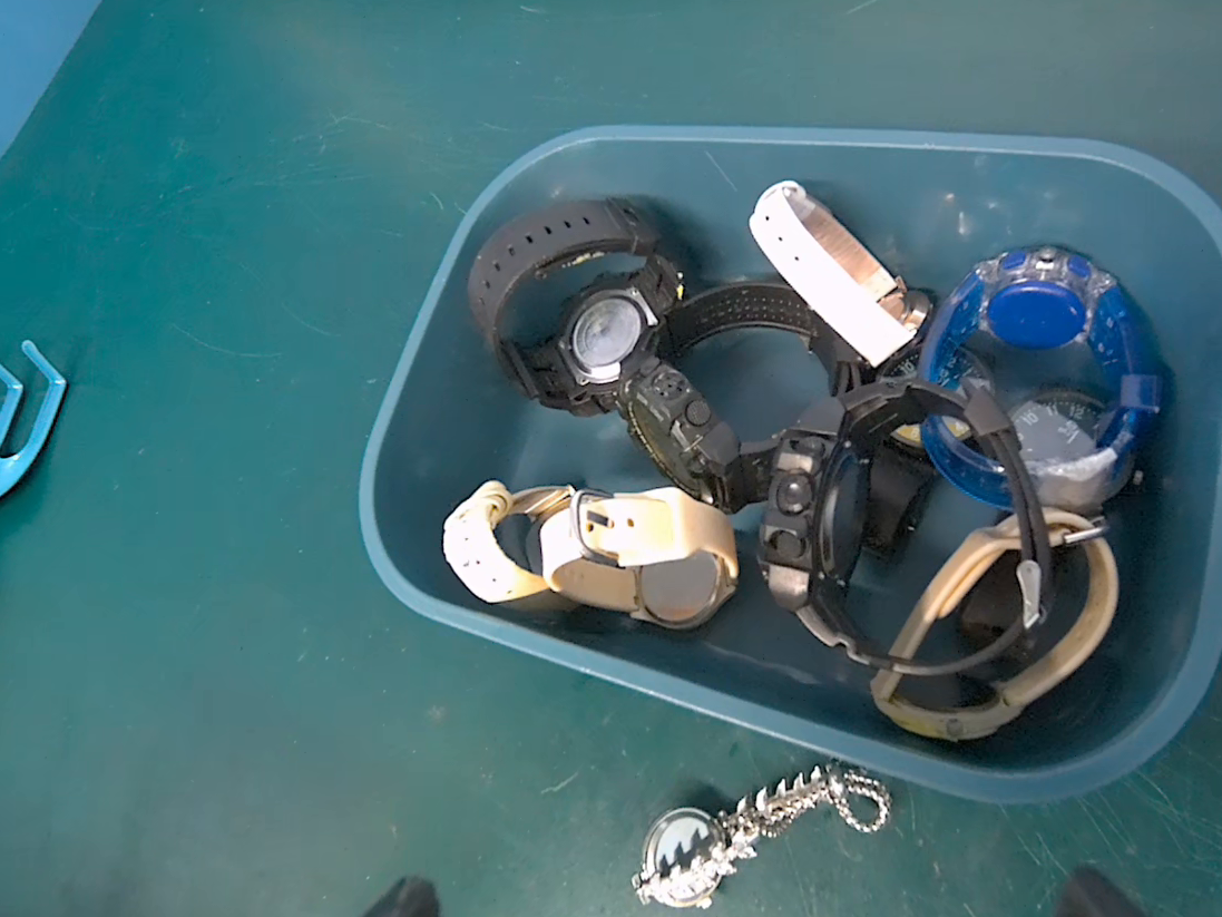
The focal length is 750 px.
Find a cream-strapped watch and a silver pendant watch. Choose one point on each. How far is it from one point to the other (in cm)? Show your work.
Cream-strapped watch: pixel (635, 549), depth ≈ 21.6 cm
Silver pendant watch: pixel (695, 851), depth ≈ 23.0 cm
Offset across the image ≈ 8.9 cm
Depth offset = 23.0 - 21.6 = 1.4 cm
Total distance = √(offset across the image² + depth offset²) = √(8.9² + 1.4²) = 9.0 cm
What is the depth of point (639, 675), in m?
0.196
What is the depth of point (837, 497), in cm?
20.5
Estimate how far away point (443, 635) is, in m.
0.294
